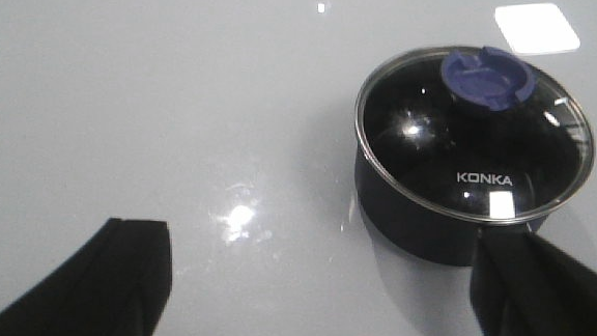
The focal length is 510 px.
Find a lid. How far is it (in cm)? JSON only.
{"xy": [465, 128], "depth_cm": 35.6}
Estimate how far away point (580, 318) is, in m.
0.079
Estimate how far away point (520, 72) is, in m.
0.343
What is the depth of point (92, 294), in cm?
8.2
